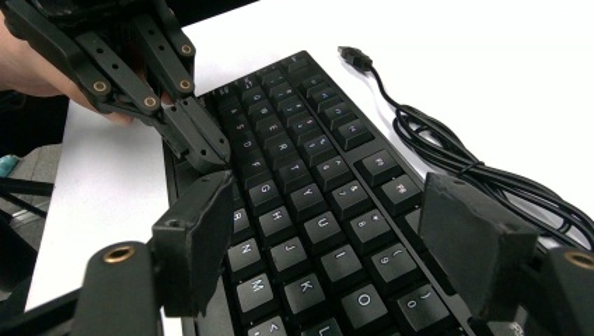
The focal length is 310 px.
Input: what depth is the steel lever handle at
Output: Not in view
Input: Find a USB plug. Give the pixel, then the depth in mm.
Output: 355,56, 242 millimetres
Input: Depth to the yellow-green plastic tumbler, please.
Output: No yellow-green plastic tumbler in this image
